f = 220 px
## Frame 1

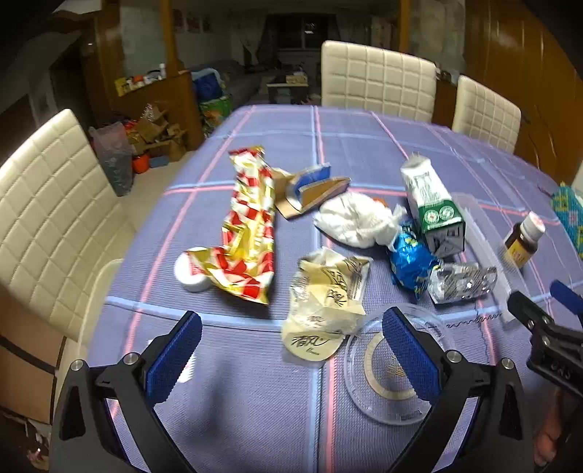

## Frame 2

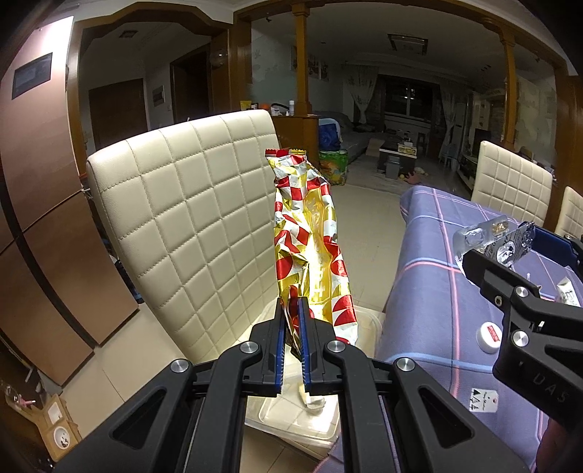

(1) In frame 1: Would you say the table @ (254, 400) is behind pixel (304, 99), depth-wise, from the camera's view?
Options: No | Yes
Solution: No
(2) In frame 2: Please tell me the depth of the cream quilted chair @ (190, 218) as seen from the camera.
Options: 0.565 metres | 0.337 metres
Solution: 0.337 metres
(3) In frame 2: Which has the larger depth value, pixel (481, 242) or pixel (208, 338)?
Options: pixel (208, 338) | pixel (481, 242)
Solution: pixel (208, 338)
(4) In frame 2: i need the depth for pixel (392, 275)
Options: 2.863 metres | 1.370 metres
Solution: 1.370 metres
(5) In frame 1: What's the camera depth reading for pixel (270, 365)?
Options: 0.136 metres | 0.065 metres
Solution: 0.136 metres
